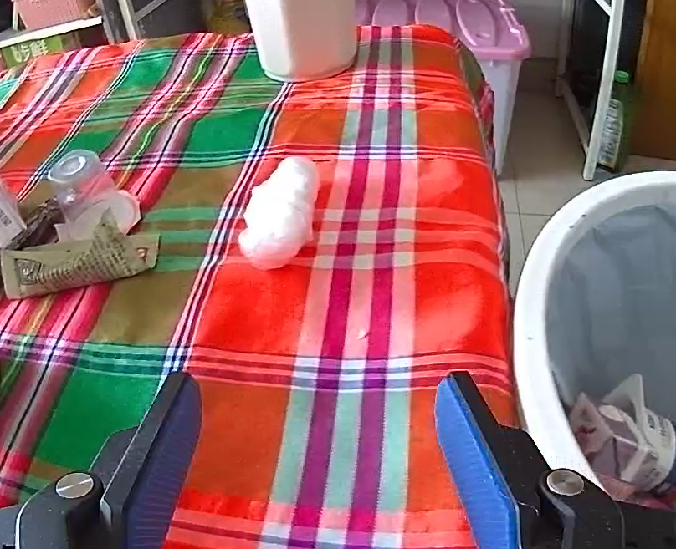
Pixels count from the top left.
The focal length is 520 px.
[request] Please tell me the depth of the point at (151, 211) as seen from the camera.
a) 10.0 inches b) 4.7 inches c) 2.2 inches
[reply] a) 10.0 inches
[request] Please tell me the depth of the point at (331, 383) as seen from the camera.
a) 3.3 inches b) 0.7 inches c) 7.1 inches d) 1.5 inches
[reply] c) 7.1 inches
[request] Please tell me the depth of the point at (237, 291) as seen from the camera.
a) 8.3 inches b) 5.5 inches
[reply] a) 8.3 inches
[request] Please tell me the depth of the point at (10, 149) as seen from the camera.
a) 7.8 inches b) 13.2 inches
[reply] b) 13.2 inches
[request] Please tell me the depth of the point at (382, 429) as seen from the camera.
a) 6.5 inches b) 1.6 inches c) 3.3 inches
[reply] a) 6.5 inches
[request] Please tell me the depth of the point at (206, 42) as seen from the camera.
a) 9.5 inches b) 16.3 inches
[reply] b) 16.3 inches
